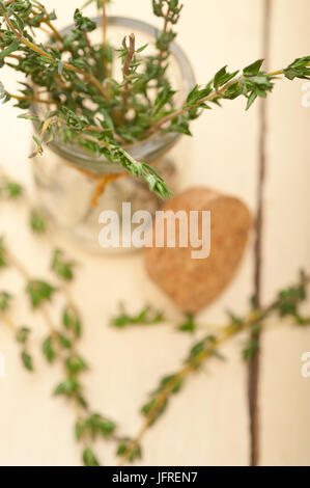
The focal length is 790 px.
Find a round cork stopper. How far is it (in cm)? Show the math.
Position in the image: (209, 268)
Opposite edges: (174, 302), (227, 196)
Size in the image = √((227 − 174)² + (302 − 196)²) = 119 px
Actual size ≈ 4.7 cm
Depth = focal length × actual size / size in the image = 790 × 4.7 / 119 = 31.2 cm
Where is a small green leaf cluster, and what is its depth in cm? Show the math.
Position in the image: (138, 318)
Opposite edges: (111, 321), (163, 315)
Size in the image = √((163 − 111)² + (321 − 315)²) = 52 px
Actual size ≈ 2.1 cm
Depth = focal length × actual size / size in the image = 790 × 2.1 / 52 = 31.9 cm
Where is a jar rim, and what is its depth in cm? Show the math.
Position in the image: (157, 138)
Opposite edges: (99, 169), (159, 30)
Size in the image = √((159 − 99)² + (169 − 30)²) = 151 px
Actual size ≈ 5.1 cm
Depth = focal length × actual size / size in the image = 790 × 5.1 / 151 = 26.7 cm
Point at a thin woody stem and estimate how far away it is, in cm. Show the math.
Position in the image: (193, 368)
Opposite edges: (120, 463), (276, 301)
Size in the image = √((276 − 120)² + (463 − 301)²) = 225 px
Actual size ≈ 8.9 cm
Depth = focal length × actual size / size in the image = 790 × 8.9 / 225 = 31.2 cm
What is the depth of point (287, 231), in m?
0.331
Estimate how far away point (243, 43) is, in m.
0.339
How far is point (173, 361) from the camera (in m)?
0.319
